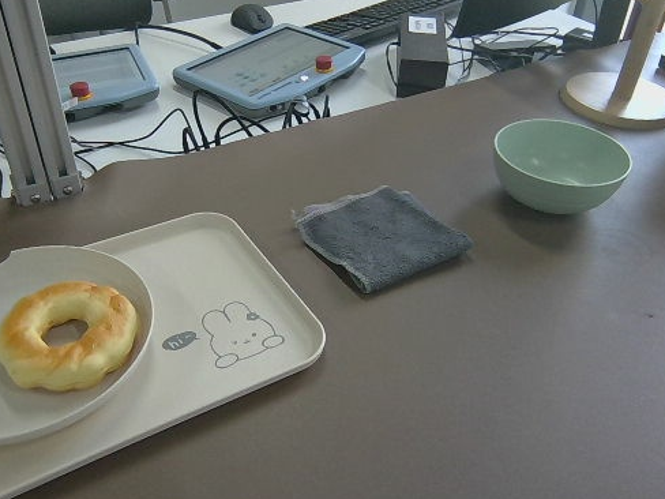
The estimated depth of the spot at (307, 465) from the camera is 42.3 centimetres.
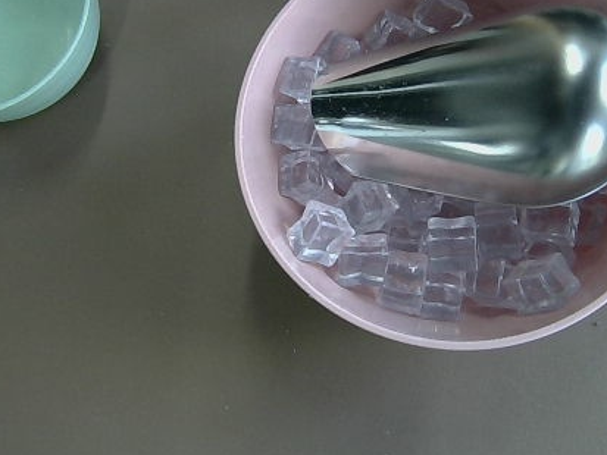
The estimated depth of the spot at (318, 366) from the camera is 38.5 centimetres.
